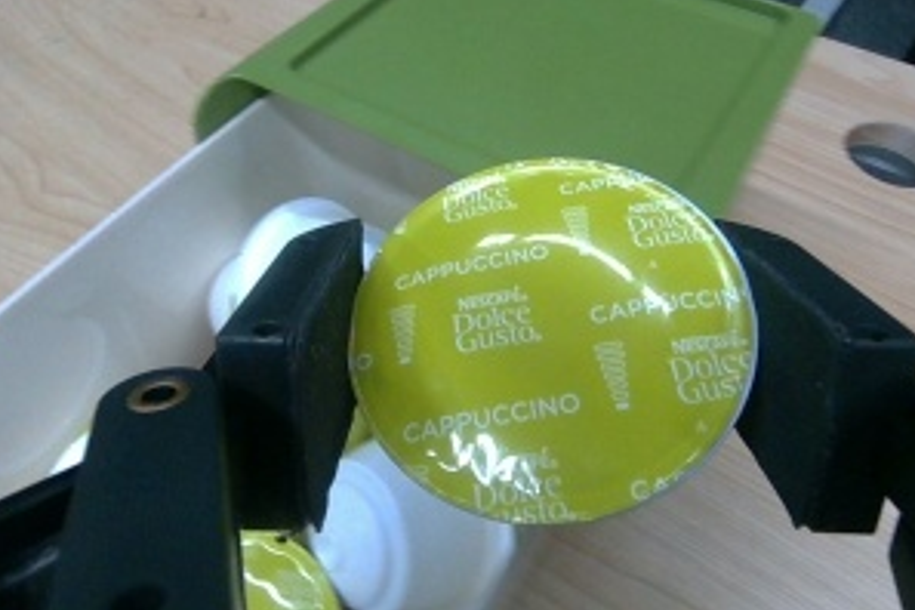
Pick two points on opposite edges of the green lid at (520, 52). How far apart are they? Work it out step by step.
Real size ≈ 14.1 cm
Edge pixels: (306, 20), (781, 92)
Size in pixels = √((781 - 306)² + (92 - 20)²) = 480 px
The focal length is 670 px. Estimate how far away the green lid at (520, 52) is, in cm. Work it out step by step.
Distance from the camera = focal length × real size / size in pixels = 670 × 14.1 / 480 = 19.7 cm
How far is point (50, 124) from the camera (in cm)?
37.5
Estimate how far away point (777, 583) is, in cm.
22.2
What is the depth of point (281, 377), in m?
0.068
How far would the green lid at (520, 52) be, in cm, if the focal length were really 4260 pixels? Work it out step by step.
Distance from the camera = focal length × real size / size in pixels = 4260 × 14.1 / 480 = 125.1 cm
